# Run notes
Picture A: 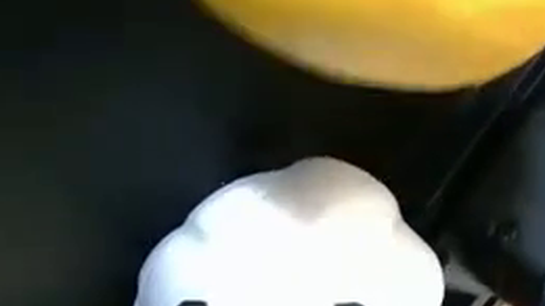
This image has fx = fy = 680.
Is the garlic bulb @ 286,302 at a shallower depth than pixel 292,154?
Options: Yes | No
Yes

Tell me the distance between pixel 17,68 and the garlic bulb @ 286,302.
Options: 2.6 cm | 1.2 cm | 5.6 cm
5.6 cm

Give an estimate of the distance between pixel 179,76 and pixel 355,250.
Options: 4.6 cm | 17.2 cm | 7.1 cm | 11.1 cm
4.6 cm

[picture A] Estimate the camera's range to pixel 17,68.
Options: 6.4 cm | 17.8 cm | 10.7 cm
10.7 cm

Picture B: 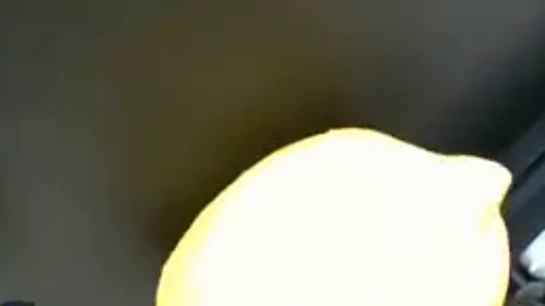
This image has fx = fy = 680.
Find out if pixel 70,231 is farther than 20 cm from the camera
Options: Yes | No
No

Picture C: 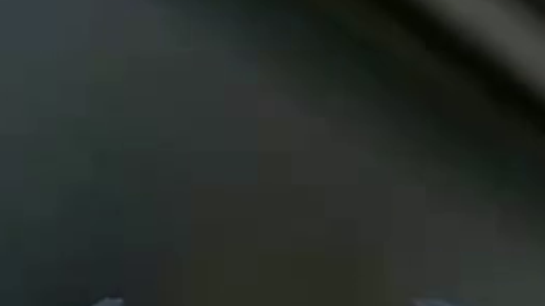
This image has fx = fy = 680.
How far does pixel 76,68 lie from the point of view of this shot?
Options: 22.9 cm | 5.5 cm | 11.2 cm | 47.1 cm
11.2 cm

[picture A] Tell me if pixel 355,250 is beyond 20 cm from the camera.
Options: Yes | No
No

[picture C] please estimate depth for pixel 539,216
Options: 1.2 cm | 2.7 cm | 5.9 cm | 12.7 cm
12.7 cm

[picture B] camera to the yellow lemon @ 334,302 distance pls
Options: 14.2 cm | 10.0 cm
10.0 cm

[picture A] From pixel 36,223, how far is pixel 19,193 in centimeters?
0.8 cm

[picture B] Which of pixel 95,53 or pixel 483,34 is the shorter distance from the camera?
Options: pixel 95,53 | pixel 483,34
pixel 95,53

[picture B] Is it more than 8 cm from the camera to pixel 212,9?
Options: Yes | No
Yes

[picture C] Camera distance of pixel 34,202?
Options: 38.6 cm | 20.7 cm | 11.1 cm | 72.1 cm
11.1 cm

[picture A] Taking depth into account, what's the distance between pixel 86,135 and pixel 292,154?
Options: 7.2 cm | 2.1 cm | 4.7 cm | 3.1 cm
4.7 cm

